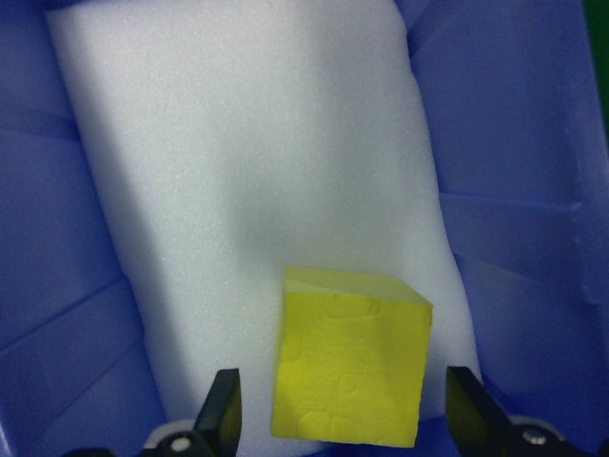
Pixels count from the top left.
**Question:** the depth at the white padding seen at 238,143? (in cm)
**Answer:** Estimated at 22.7 centimetres.

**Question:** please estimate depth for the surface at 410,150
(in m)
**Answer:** Roughly 0.231 metres.

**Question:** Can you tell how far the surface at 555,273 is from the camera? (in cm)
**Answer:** 14.6 centimetres from the camera.

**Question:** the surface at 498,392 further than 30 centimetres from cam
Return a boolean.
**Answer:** false

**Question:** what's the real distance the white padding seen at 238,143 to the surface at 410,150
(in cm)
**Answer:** Around 9.0 centimetres, point to point.

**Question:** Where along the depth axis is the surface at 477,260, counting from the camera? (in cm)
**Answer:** Maybe 20.7 centimetres.

